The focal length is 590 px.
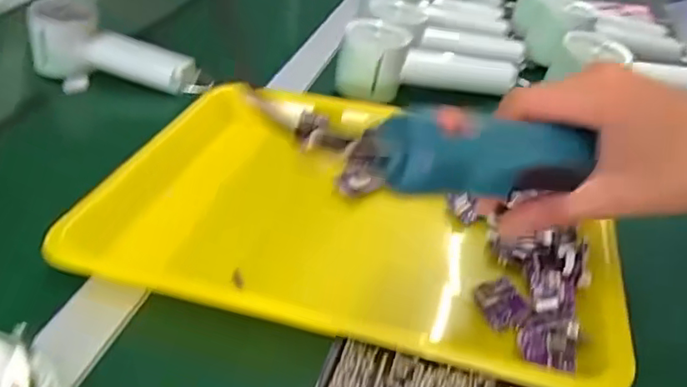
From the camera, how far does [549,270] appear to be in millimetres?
354

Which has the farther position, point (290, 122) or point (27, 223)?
point (27, 223)

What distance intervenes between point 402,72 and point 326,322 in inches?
12.63

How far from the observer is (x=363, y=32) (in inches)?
21.49

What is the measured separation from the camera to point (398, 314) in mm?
449

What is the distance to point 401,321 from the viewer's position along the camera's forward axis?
45.0 centimetres

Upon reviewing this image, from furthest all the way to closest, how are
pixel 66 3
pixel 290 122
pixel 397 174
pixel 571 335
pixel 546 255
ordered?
pixel 66 3 > pixel 290 122 > pixel 546 255 > pixel 571 335 > pixel 397 174

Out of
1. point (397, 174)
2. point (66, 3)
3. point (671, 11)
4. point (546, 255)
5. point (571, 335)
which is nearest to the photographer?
point (397, 174)

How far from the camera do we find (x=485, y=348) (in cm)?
34.6

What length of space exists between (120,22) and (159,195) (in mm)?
1092

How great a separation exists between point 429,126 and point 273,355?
205mm

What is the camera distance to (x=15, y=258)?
0.68m

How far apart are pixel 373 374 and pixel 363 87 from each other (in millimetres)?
321

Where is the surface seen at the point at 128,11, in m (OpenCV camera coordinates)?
(-0.489, -0.415, 1.333)

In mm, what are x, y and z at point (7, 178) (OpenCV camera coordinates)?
(-369, -17, 644)

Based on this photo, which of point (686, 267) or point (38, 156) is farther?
point (38, 156)

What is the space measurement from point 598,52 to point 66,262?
47.4cm

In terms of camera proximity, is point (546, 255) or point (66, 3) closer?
point (546, 255)

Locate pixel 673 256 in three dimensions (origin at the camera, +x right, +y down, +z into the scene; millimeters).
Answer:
(213, 41, 378)

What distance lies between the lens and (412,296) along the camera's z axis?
0.45m

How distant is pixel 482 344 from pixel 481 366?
6.1cm

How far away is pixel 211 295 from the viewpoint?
318 mm

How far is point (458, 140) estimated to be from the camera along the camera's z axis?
0.784 feet
